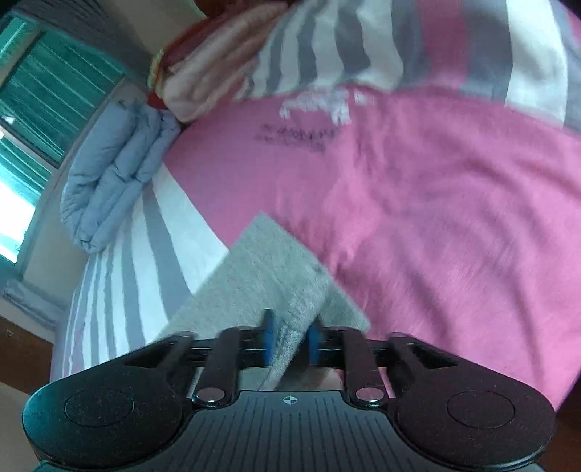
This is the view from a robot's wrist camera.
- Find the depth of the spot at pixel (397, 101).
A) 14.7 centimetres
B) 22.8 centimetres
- B
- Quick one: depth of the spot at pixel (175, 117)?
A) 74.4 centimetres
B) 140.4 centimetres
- A
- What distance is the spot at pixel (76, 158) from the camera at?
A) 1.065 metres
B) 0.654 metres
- B
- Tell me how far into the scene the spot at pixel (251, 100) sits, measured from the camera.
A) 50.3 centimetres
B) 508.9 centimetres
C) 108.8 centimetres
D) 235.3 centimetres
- A
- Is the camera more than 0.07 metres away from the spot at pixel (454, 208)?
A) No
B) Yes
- B
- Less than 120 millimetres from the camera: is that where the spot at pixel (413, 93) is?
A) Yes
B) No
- B
